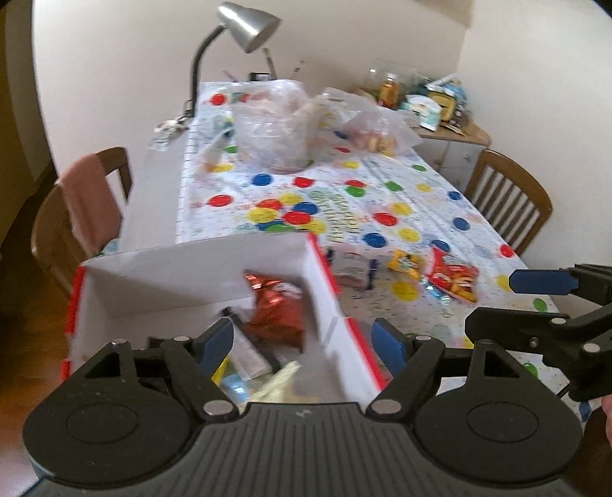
Camera-to-box seen at x=168, y=275 range?
around 0.312 m
Which is at less depth: the red foil bag seen at x=274, y=310 or the spot at pixel x=393, y=17?
the red foil bag seen at x=274, y=310
So is the spot at pixel x=491, y=91 further from the camera than 2 m, would you say?
no
